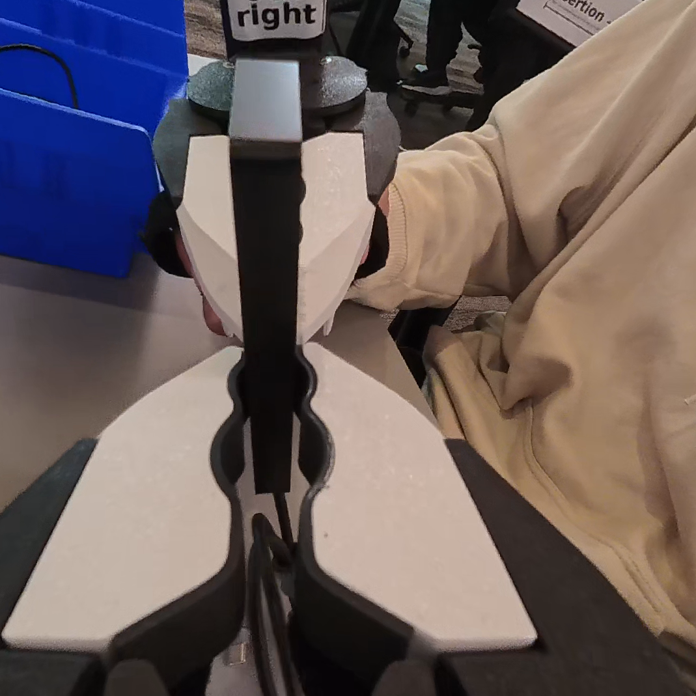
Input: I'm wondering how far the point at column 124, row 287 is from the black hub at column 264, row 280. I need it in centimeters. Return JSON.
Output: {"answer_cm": 25.0}
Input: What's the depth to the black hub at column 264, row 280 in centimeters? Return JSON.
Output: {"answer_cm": 9.2}
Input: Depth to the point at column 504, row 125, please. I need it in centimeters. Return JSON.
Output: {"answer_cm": 46.5}
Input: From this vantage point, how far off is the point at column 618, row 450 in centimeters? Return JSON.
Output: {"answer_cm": 42.2}
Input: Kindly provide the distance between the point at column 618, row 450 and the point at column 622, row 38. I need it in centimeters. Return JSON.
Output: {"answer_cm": 30.1}
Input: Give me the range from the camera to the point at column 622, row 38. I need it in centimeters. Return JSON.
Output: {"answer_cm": 43.7}
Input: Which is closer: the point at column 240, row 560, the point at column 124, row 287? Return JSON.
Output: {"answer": "point at column 240, row 560"}
